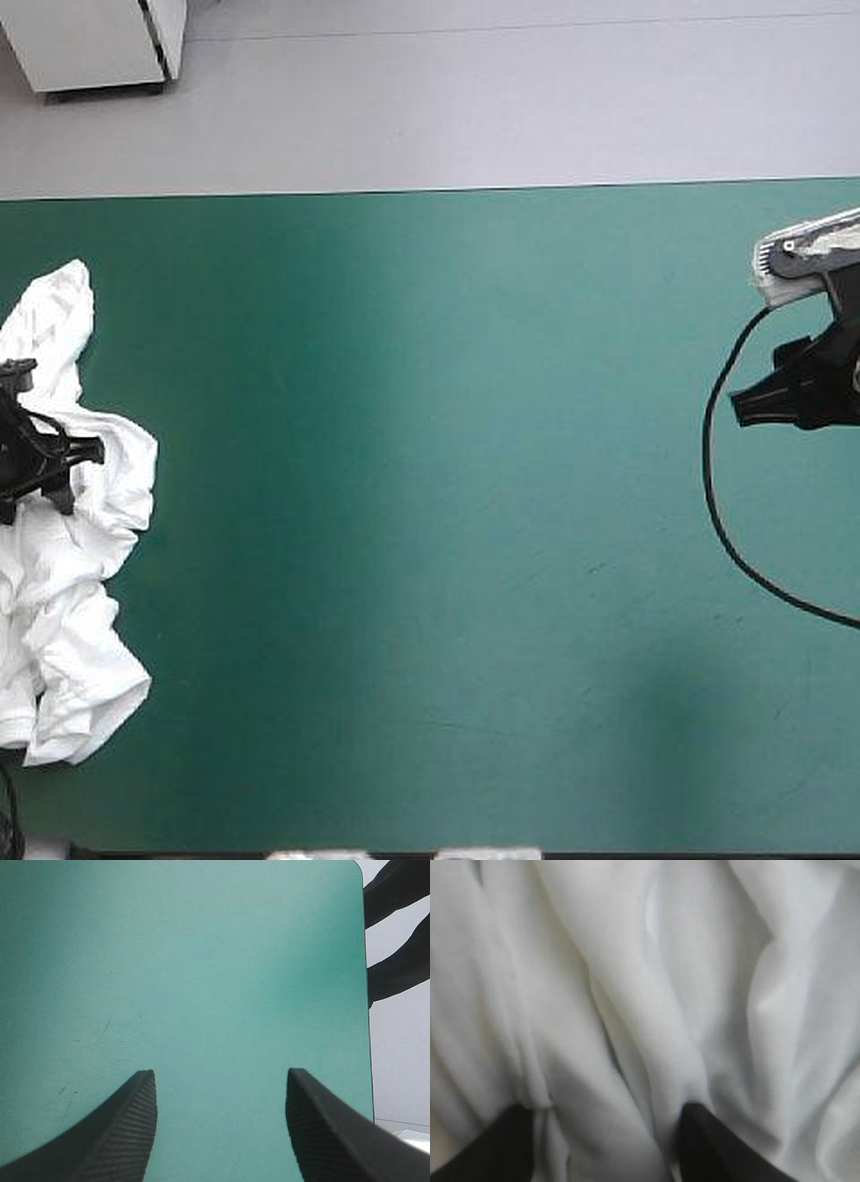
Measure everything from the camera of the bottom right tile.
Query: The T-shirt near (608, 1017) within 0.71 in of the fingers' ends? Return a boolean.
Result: False
